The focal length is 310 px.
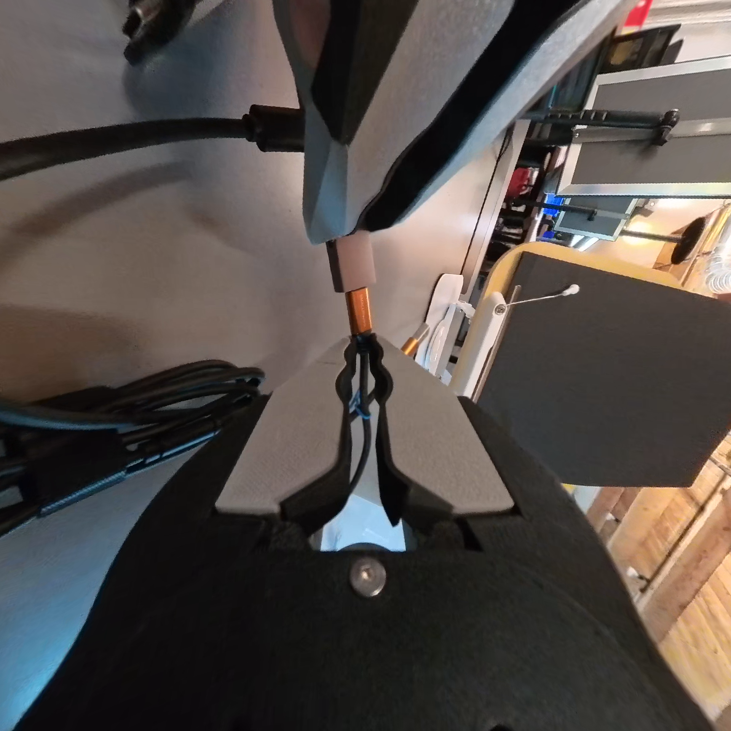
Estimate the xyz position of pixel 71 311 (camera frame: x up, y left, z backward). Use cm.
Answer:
(1.6, 8.9, -9.3)

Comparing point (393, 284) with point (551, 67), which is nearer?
point (551, 67)

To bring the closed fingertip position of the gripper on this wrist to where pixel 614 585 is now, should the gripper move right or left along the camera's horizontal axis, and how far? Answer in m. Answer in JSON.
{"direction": "right", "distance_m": 0.043}

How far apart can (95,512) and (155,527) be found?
9.3 cm

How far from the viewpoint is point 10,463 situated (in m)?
0.083

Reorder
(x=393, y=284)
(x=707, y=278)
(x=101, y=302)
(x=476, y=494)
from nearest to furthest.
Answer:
(x=476, y=494) → (x=101, y=302) → (x=393, y=284) → (x=707, y=278)

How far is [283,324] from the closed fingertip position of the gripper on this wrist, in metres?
0.054

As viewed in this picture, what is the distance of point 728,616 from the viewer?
2875mm

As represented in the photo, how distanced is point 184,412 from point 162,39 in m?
0.117

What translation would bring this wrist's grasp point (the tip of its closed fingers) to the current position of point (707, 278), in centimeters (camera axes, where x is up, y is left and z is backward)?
(106.1, -421.0, -362.1)

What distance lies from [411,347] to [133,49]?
0.159 metres

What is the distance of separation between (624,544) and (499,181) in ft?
20.113

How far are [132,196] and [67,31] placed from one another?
0.035 m

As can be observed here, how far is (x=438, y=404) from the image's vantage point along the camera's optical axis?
3.62 inches

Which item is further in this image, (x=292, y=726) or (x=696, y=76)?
(x=696, y=76)

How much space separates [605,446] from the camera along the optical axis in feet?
1.432

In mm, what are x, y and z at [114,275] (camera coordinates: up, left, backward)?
(29, 81, -99)

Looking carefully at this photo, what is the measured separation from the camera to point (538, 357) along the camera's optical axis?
0.374 m

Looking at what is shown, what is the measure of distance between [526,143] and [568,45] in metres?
2.239

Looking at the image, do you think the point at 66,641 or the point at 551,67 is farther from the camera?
the point at 66,641

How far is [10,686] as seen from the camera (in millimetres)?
115

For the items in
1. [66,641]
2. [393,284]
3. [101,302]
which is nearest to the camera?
[101,302]

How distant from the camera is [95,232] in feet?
0.300

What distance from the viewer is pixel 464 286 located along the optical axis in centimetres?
58.6

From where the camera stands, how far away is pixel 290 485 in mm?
68

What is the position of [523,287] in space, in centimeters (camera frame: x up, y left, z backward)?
(8.7, -17.6, -34.2)

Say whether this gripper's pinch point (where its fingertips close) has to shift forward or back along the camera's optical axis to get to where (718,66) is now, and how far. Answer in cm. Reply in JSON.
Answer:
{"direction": "forward", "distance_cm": 40.9}
